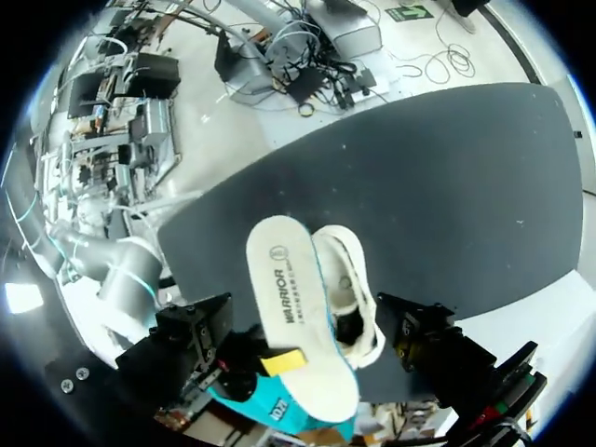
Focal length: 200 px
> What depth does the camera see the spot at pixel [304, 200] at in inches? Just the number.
11.7
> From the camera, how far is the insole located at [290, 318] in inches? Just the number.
6.4
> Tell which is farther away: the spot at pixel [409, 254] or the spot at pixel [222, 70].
spot at pixel [222, 70]
